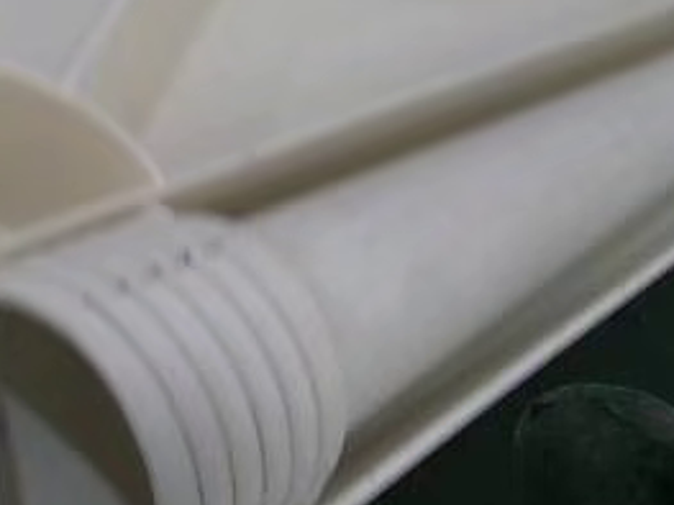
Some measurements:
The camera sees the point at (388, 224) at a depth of 16.7 cm.
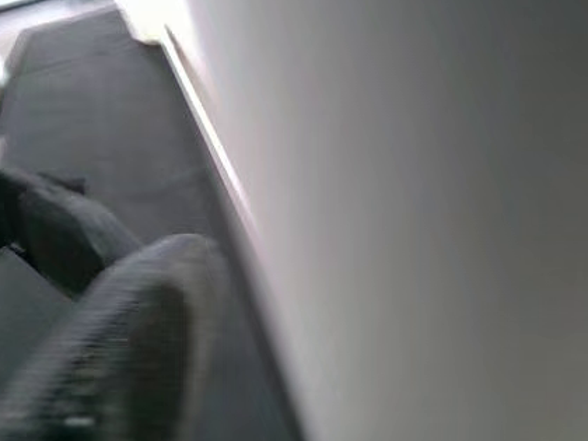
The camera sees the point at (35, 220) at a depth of 15.3 cm.
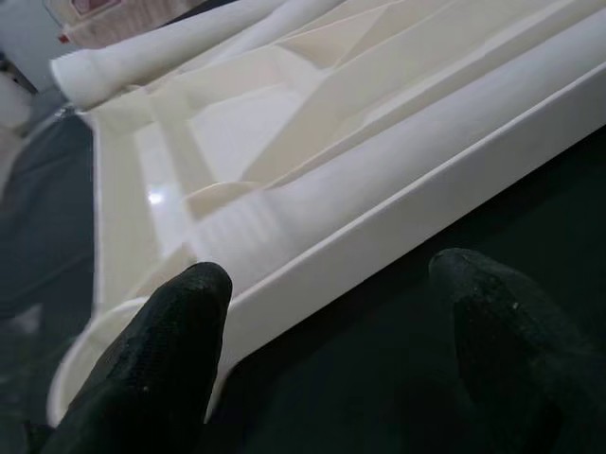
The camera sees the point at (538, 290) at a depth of 7.2 cm.
